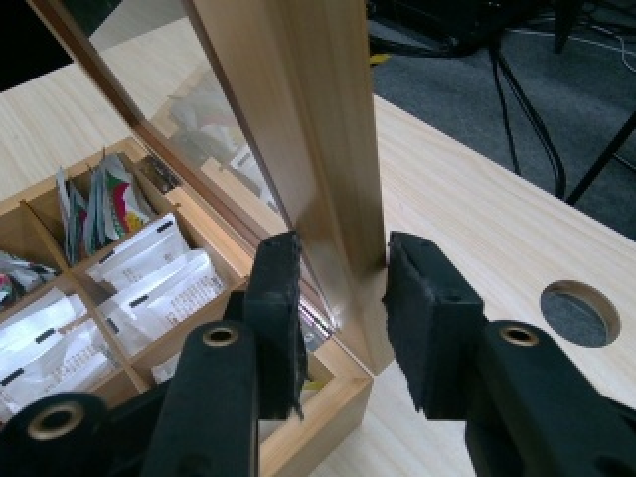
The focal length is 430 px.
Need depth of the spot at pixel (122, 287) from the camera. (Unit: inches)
9.6 inches.
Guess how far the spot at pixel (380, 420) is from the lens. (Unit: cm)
25.2 centimeters.
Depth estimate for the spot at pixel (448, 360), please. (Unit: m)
0.078 meters.
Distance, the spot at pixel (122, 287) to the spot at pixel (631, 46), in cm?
206.3 centimeters.
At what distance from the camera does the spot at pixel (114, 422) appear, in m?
0.061 meters.
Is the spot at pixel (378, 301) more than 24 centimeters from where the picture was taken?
No.
